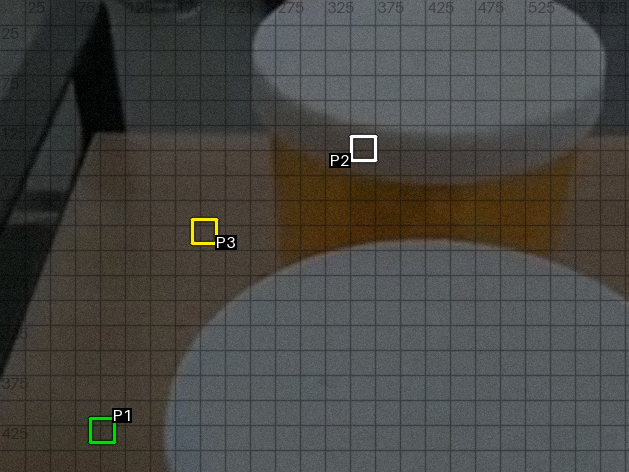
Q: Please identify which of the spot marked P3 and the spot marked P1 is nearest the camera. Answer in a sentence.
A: Weighing the spot marked P3 against the spot marked P1 for camera distance, the nearer is the spot marked P1.
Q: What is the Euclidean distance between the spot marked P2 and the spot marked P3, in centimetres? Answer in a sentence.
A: A straight line from the spot marked P2 to the spot marked P3 would be 10 centimeters long.
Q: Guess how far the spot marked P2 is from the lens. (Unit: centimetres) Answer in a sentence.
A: The spot marked P2 sits 12 centimeters from the camera.
